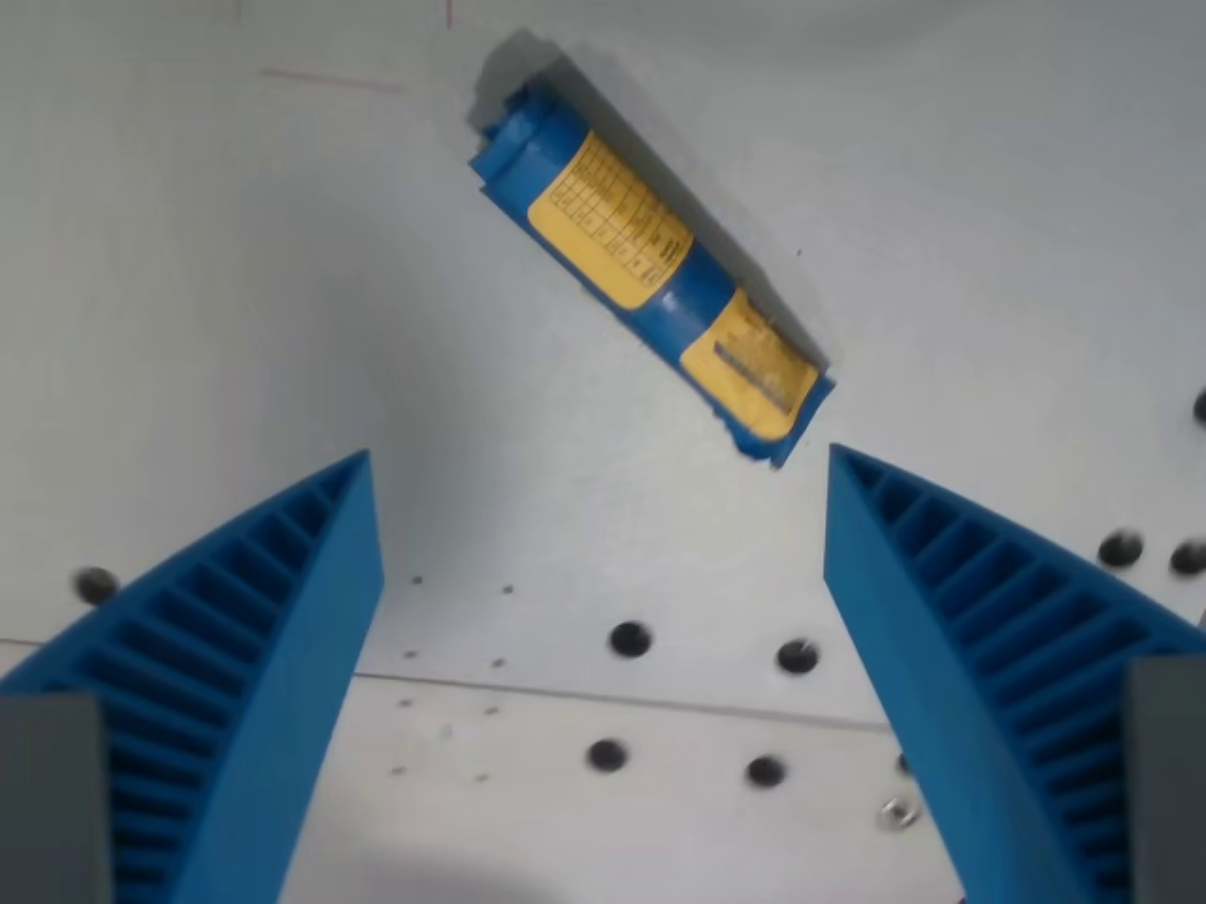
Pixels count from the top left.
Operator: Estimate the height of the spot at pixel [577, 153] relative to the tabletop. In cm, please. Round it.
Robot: Its height is 3 cm.
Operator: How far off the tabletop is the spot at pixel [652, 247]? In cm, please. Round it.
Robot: It's 3 cm up.
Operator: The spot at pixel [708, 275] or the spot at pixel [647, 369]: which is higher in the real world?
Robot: The spot at pixel [708, 275] is higher.
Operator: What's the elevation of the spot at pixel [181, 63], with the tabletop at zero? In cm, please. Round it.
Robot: Its height is 0 cm.
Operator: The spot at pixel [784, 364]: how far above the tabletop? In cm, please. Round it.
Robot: It's 2 cm up.
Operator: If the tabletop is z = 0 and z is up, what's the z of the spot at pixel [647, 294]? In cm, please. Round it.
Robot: Its height is 3 cm.
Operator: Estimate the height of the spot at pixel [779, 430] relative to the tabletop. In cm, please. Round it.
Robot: It's 3 cm up.
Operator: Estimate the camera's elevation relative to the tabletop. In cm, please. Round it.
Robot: It's 38 cm up.
